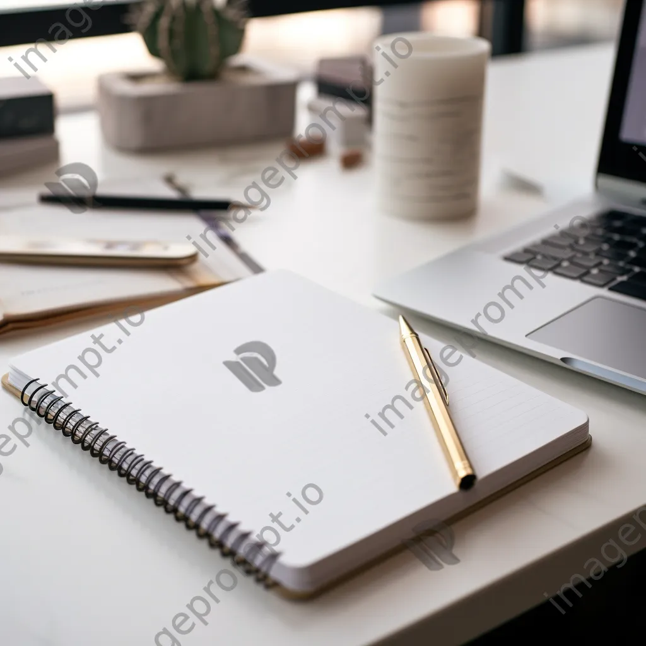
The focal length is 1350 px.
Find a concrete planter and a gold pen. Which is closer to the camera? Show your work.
Concrete planter: at (197, 107), depth ≈ 93.0 cm
Gold pen: at (436, 405), depth ≈ 59.8 cm
Compare the depths: 59.8 < 93.0
Answer: gold pen
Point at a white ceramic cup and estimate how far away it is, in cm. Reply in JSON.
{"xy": [428, 124], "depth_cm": 78.3}
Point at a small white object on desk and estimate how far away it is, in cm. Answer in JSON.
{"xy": [342, 120], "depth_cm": 92.9}
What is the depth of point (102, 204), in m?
0.811
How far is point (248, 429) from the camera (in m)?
0.592
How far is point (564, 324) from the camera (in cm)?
66.9
